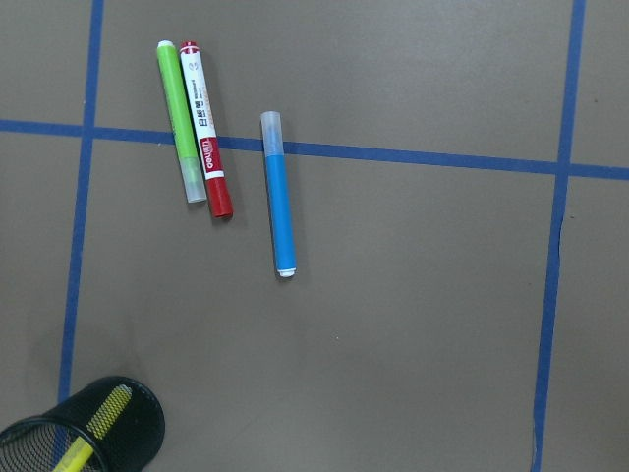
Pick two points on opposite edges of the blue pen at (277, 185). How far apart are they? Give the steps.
Real size: about 13.4 cm
Edge pixels: (269, 111), (287, 276)
Apparent size = sqrt((287 - 269)^2 + (276 - 111)^2) = 166 px
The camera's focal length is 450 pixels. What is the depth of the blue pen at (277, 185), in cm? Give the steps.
Depth = focal length * real size / apparent size = 450 * 13.4 / 166 = 36.3 cm
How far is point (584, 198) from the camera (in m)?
0.36
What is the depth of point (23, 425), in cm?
28.9
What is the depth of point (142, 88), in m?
0.38
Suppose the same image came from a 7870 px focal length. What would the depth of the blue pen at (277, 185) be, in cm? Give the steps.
Depth = focal length * real size / apparent size = 7870 * 13.4 / 166 = 635.3 cm
